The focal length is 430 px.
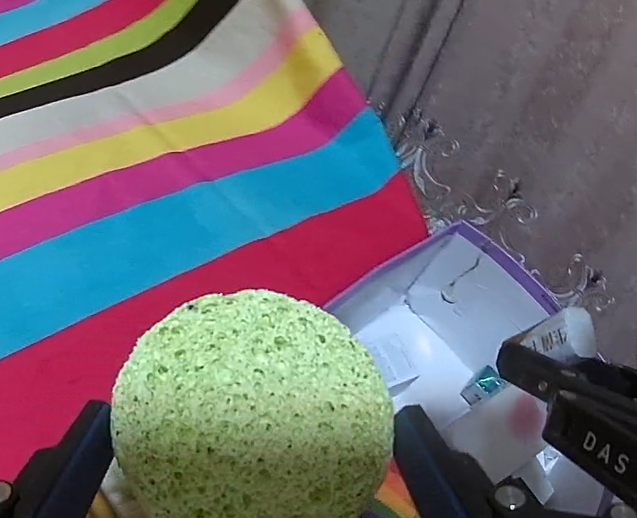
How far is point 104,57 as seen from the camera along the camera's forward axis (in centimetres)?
37.2

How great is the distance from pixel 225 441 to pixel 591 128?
0.932 meters

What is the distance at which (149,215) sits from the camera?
25.8cm

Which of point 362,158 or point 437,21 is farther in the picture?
point 437,21

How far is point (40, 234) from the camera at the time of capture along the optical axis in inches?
8.68

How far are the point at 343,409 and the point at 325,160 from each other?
282 millimetres

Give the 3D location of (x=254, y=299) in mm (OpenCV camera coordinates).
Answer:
(-18, 11, 121)

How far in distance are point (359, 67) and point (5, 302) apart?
890 millimetres

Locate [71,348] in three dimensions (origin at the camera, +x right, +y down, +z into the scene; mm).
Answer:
(-120, 43, 183)

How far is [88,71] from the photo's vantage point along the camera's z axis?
14.09 inches

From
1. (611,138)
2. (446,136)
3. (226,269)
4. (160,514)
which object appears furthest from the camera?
(446,136)

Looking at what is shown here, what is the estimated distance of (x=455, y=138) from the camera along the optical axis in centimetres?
93.8

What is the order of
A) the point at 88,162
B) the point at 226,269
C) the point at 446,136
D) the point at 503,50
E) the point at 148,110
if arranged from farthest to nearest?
the point at 446,136
the point at 503,50
the point at 148,110
the point at 88,162
the point at 226,269

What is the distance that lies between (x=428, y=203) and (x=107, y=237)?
3.052 ft

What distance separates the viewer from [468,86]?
0.864 m

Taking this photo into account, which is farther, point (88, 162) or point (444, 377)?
point (444, 377)

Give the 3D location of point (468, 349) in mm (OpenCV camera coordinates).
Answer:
(146, 84, 393)

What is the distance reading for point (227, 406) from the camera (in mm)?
100

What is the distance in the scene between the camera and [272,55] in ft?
1.216

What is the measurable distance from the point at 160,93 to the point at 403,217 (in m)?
0.244

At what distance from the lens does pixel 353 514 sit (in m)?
0.099

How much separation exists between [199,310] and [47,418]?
0.370 feet

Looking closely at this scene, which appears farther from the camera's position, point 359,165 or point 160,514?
point 359,165
